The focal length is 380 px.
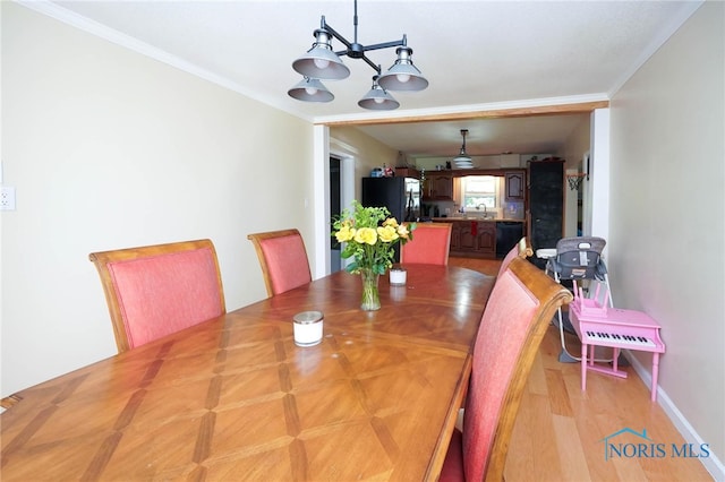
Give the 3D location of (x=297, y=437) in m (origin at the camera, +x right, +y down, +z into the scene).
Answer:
(-0.13, 0.39, 0.75)

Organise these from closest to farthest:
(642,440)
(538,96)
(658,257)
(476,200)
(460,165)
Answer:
1. (642,440)
2. (658,257)
3. (538,96)
4. (460,165)
5. (476,200)

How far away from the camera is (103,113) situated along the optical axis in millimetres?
2291

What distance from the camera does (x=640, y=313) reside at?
251 cm

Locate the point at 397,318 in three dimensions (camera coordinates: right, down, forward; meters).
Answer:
(0.14, 0.31, 1.53)

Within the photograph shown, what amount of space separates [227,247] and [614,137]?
11.8ft

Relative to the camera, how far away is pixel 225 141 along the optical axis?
3.25 m

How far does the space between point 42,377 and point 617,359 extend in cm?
372

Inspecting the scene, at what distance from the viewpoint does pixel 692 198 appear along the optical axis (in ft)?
6.36

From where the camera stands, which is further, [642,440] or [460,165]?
[460,165]

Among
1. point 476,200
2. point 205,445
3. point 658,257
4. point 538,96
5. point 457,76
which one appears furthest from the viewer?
point 476,200

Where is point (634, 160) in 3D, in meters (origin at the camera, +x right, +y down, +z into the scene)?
(2.05, -0.61, 2.84)

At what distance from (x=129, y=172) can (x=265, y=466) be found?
2.40 metres

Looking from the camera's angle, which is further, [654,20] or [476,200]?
[476,200]

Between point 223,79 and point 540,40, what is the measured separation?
7.95ft

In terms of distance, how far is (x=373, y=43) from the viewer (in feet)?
8.21

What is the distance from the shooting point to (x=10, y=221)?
188 centimetres

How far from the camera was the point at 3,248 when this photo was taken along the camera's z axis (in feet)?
6.08

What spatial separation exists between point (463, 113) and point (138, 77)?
9.81 feet

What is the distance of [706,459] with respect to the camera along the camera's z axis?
1.75 metres

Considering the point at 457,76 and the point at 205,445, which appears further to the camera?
the point at 457,76

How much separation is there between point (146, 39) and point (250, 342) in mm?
2246

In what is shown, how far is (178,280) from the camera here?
155 cm
